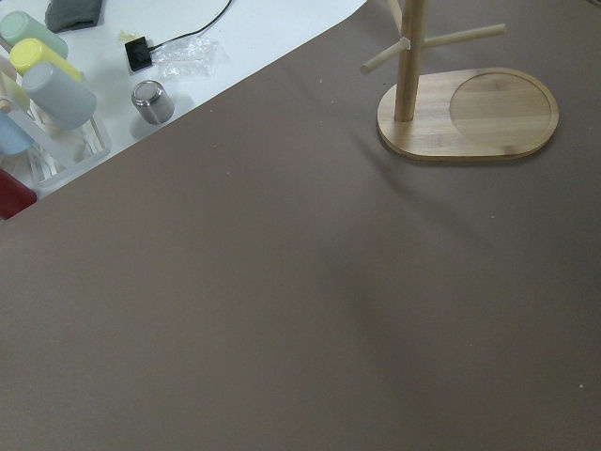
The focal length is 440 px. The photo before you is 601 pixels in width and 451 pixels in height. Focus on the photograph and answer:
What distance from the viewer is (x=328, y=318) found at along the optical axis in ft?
1.570

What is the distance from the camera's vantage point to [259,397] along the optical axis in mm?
454

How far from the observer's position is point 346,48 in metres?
0.639

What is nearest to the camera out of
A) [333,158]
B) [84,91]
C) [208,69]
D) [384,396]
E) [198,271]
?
[384,396]

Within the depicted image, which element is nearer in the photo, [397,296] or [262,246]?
[397,296]

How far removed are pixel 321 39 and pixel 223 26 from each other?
0.279 meters

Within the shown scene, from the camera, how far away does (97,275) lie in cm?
54.2

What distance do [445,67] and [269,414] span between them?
0.496m

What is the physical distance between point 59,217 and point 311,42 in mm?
436

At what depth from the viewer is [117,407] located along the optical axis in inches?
18.54

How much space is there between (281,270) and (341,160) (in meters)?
0.164

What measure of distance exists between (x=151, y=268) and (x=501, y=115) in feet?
1.553

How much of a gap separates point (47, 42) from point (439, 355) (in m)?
0.763

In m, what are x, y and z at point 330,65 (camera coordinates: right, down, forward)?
(0.042, -0.235, 0.631)

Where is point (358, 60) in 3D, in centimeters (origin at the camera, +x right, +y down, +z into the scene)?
(8.2, -24.0, 62.6)

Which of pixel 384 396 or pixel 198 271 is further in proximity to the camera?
pixel 198 271

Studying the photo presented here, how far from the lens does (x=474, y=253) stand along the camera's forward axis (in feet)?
1.592

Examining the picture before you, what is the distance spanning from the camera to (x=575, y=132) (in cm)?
53.0

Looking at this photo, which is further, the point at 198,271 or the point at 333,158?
the point at 333,158

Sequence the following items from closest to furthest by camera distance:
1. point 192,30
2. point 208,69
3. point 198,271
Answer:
point 198,271 → point 208,69 → point 192,30

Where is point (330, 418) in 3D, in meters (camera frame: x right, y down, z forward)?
(0.029, 0.190, 0.437)

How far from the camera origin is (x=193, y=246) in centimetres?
54.0

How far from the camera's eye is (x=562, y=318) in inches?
17.48
